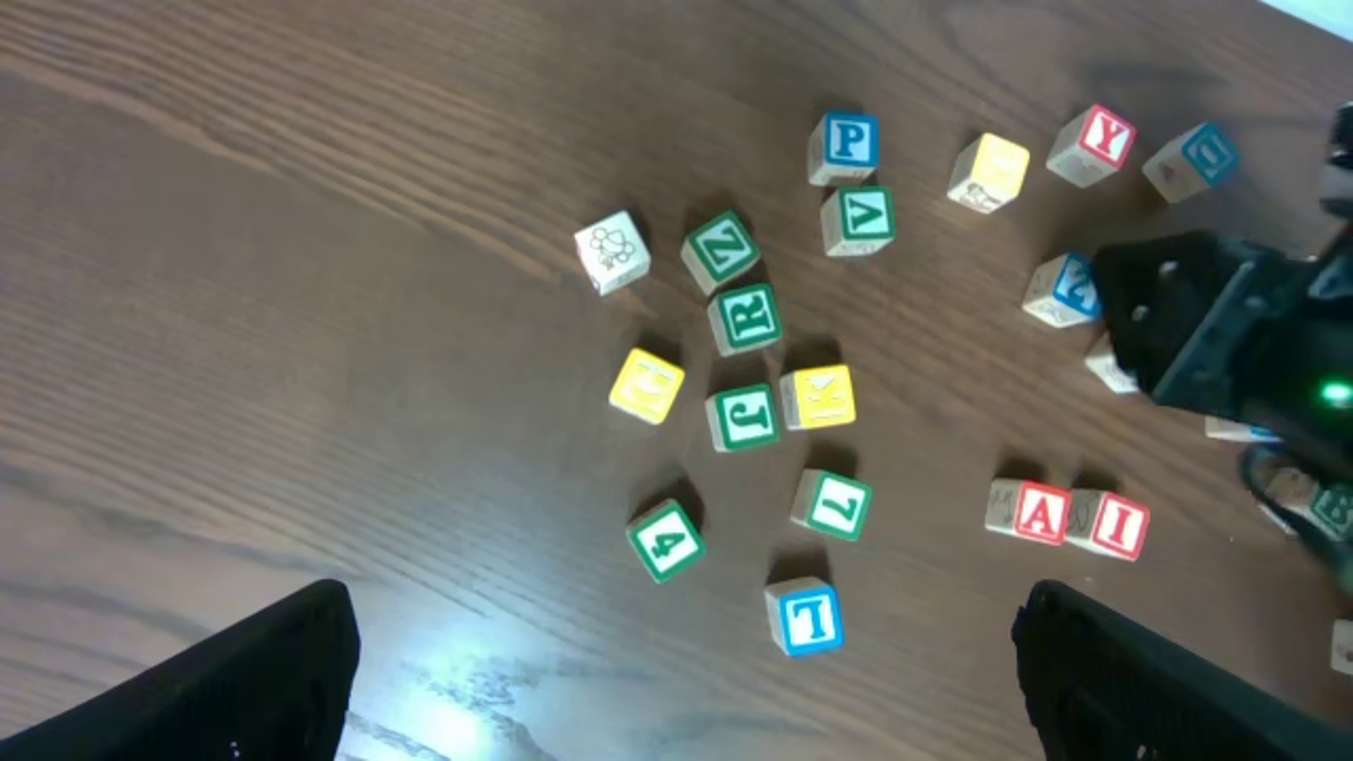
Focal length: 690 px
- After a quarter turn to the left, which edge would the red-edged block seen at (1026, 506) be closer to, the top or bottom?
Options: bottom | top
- top
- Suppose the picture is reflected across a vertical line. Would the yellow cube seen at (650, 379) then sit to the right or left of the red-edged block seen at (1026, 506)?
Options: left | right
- right
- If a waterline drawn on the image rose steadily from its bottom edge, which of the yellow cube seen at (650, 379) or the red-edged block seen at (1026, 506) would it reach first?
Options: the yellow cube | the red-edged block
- the red-edged block
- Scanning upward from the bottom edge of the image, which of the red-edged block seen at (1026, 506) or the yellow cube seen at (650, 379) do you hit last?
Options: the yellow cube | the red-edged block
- the yellow cube
